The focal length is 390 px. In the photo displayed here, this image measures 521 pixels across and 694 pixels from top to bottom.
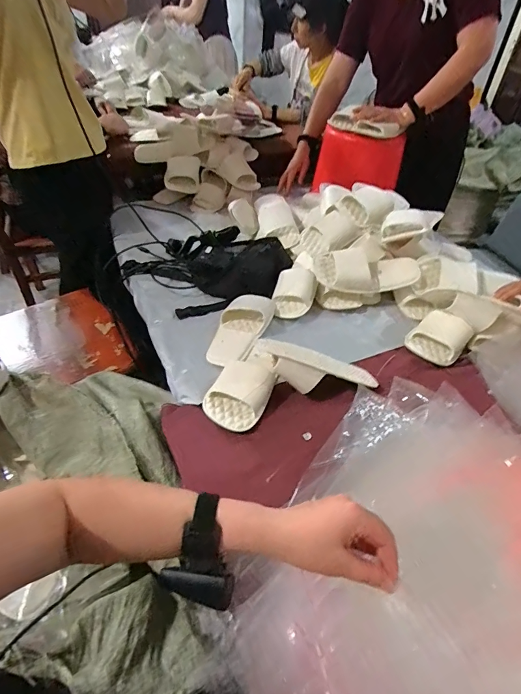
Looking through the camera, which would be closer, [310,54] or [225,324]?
[225,324]

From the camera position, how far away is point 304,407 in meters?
0.685

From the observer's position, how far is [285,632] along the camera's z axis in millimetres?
405

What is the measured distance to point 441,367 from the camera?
0.807 m

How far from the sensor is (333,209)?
1043mm

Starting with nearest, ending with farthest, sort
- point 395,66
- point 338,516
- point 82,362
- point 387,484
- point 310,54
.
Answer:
point 338,516 → point 387,484 → point 82,362 → point 395,66 → point 310,54

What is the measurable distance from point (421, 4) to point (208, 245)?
972mm

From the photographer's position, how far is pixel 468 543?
0.514m

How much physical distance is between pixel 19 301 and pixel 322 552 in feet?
7.023

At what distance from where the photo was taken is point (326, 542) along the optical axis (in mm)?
358

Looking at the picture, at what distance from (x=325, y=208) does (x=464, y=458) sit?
76.0 cm

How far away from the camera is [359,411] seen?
2.018 ft

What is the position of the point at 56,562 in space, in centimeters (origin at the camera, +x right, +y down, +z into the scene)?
(-19.0, 20.1, 36.1)

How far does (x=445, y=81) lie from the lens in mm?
1153

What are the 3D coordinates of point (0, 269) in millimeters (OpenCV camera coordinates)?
(-1485, -440, 2210)

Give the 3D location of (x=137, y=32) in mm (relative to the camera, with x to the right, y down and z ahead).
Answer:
(-636, -1628, 2006)

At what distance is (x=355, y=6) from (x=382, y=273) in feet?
3.291

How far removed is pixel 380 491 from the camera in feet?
1.787

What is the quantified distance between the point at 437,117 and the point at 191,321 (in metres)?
1.032

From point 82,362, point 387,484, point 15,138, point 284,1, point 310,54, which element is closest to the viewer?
point 387,484

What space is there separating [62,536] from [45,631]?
0.306 m

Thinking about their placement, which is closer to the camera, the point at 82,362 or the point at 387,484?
the point at 387,484

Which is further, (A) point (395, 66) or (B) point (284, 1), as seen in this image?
(B) point (284, 1)
